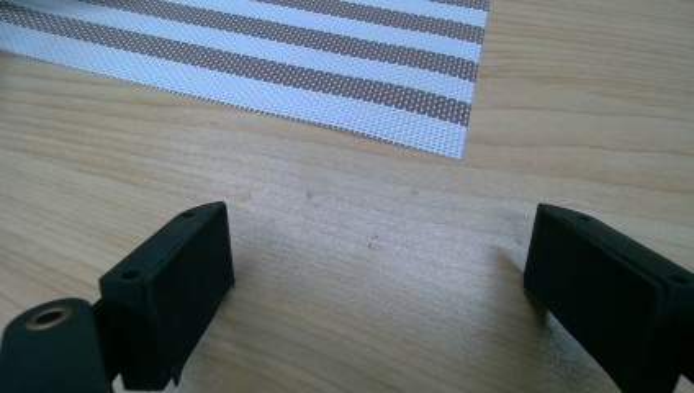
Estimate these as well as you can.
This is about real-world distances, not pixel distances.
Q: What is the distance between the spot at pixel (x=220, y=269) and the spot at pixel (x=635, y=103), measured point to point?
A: 15.5cm
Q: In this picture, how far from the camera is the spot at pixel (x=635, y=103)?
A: 13.2cm
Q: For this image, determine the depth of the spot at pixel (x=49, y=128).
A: 12.8cm
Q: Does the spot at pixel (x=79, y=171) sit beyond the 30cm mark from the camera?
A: no
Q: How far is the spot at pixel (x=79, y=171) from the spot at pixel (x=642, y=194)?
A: 18.5cm
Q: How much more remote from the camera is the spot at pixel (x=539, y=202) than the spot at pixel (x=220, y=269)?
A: 3.1cm
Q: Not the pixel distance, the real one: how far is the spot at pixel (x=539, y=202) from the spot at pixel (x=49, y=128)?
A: 17.1cm
